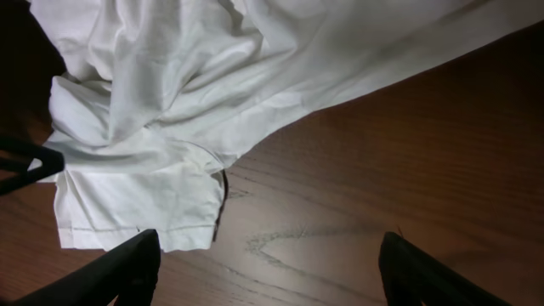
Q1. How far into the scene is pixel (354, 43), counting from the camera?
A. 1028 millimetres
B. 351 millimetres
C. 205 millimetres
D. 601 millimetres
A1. C.

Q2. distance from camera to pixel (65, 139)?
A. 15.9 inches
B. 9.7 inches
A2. B.

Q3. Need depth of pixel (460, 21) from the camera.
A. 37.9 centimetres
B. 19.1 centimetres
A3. B.

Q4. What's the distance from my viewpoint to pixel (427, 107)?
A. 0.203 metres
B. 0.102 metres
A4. A.

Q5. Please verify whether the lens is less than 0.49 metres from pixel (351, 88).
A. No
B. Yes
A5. B.

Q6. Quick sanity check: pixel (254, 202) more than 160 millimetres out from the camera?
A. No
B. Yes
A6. B.

